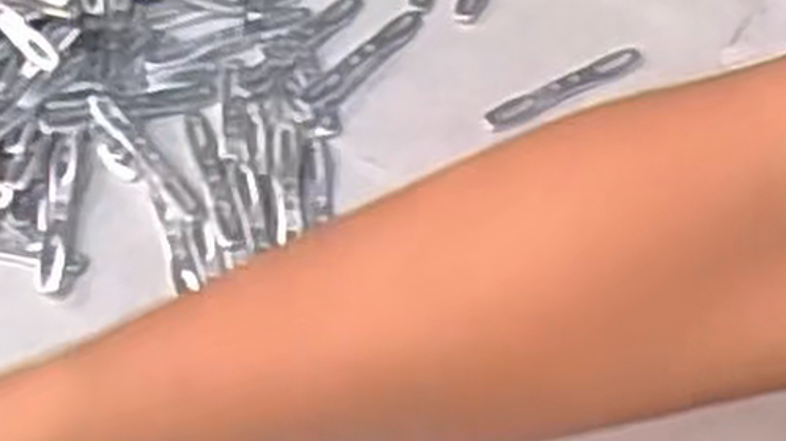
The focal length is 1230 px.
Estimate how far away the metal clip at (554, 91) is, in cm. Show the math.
Endpoints: (488, 127), (643, 56)
Physical size ≈ 6.6 cm
Apparent size = √((643 − 488)² + (127 − 56)²) = 170 px
Distance = focal length × physical size ÷ apparent size = 1230 × 6.6 ÷ 170 = 47.8 cm
